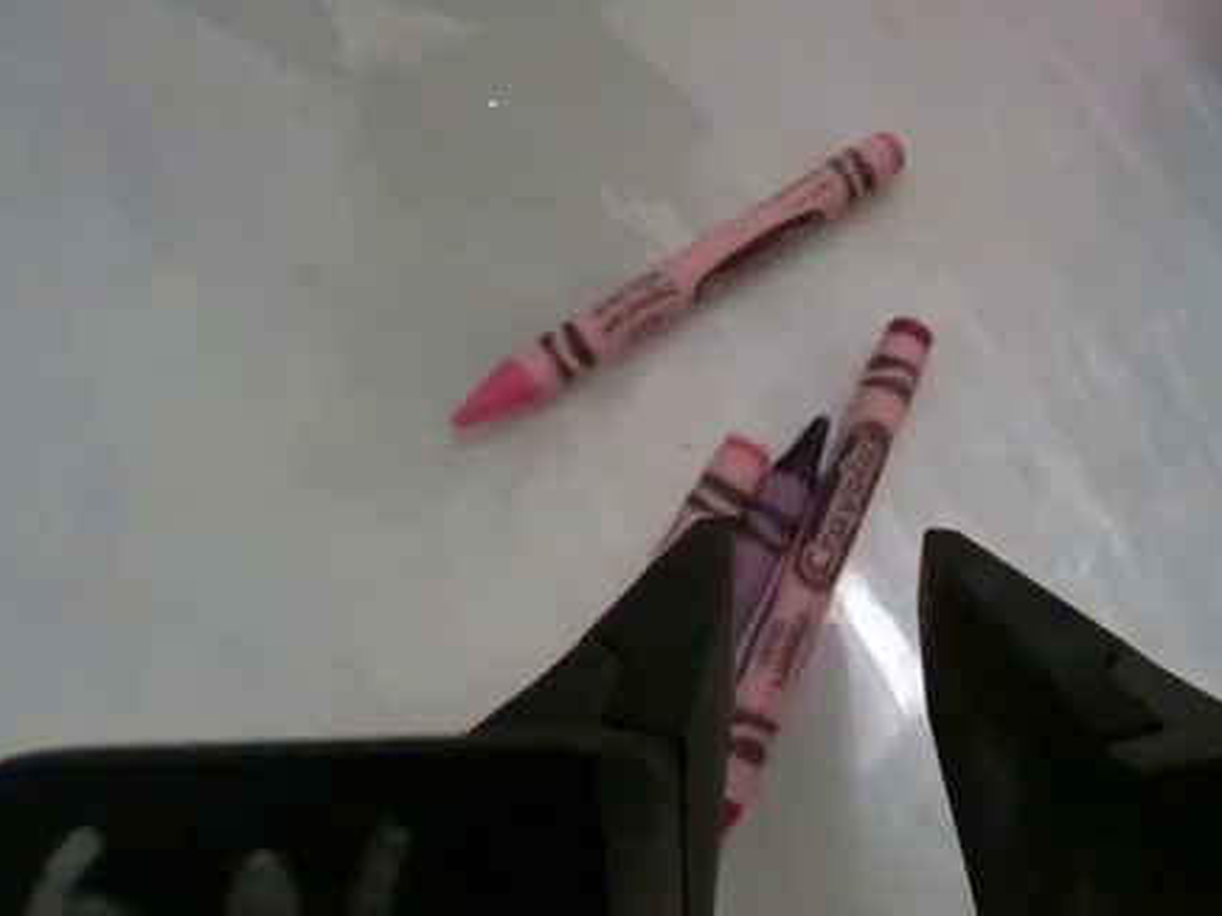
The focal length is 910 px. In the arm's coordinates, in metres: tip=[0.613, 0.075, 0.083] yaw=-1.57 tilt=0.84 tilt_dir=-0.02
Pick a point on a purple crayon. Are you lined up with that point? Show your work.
Purple crayon: pixel (776, 509)
Where the gripper would land if it went straight down: (803, 650)
Error right in the image ≈ -0.004 m
Error up in the image ≈ 0.024 m
Image right, in the arm's axes = (cos(yaw), sin(yaw)) = (cos(-1.57), sin(-1.57)) = (0.001, -1.000)
Image up, in the arm's axes = (-sin(yaw), cos(yaw)) = (1.000, 0.001)
Move = error right × image right + error up × image up = -0.004 × (0.001, -1.000) + 0.024 × (1.000, 0.001) = (0.024, 0.004) m
New position = tip + move = (0.613, 0.075) + (0.024, 0.004) = (0.637, 0.079) m
Distance to move = √(0.024² + 0.004²) = 0.024 m
Lined up (within 0.02 m)? 0.024 ≥ 0.02, so no
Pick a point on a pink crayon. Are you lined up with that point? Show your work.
Pink crayon: pixel (726, 484)
Where the gripper would land if it went straight down: (803, 650)
Error right in the image ≈ -0.013 m
Error up in the image ≈ 0.028 m
Image right, in the arm's axes = (cos(yaw), sin(yaw)) = (cos(-1.57), sin(-1.57)) = (0.001, -1.000)
Image up, in the arm's axes = (-sin(yaw), cos(yaw)) = (1.000, 0.001)
Move = error right × image right + error up × image up = -0.013 × (0.001, -1.000) + 0.028 × (1.000, 0.001) = (0.028, 0.013) m
New position = tip + move = (0.613, 0.075) + (0.028, 0.013) = (0.641, 0.088) m
Distance to move = √(0.028² + 0.013²) = 0.031 m
Lined up (within 0.02 m)? 0.031 ≥ 0.02, so no
